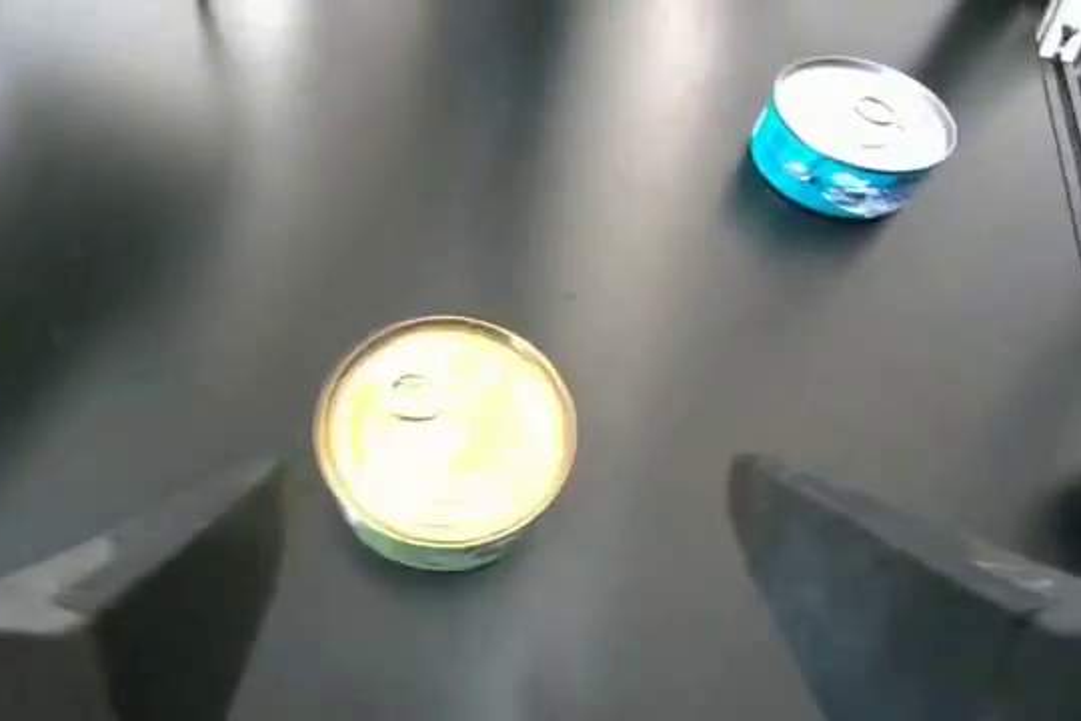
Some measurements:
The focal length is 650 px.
Operator: Could you tell me whether the silver-lidded can seen at column 855, row 129 would fit into a gap 20 cm wide? Answer yes or no.
Robot: yes
Operator: Tell me the distance from the viewpoint to the silver-lidded can seen at column 855, row 129. I need it in centimetres. Round it.
Robot: I'd estimate 31 cm.
